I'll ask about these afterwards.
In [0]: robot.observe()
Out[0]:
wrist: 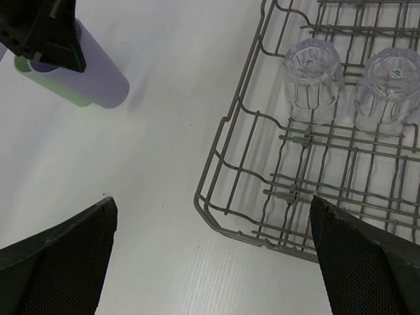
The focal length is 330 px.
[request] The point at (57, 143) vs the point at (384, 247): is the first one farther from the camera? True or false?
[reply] true
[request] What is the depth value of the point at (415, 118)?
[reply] about 425 millimeters
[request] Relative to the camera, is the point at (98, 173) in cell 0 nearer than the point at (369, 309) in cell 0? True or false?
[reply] false
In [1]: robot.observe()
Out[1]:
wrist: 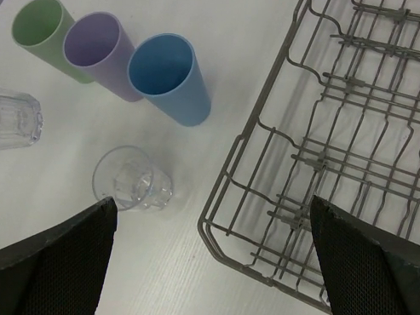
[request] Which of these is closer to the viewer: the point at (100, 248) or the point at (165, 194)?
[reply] the point at (100, 248)
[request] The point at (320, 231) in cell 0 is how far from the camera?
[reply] about 132 millimeters
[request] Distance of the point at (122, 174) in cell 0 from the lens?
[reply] about 541 millimeters
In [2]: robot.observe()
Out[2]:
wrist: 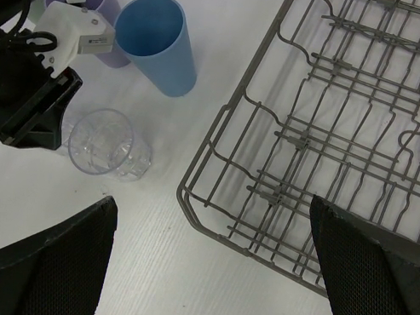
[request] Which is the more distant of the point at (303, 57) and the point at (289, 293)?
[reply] the point at (303, 57)
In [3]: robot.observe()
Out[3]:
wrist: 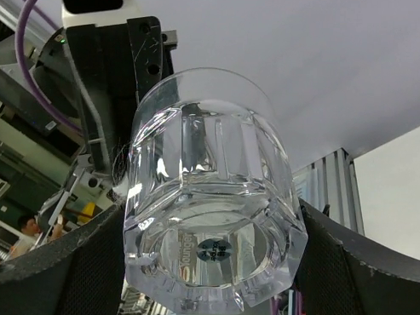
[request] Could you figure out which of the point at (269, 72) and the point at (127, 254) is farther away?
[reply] the point at (269, 72)
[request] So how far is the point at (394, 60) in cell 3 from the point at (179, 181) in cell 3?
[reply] about 606 millimeters
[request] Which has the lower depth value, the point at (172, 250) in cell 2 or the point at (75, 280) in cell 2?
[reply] the point at (75, 280) in cell 2
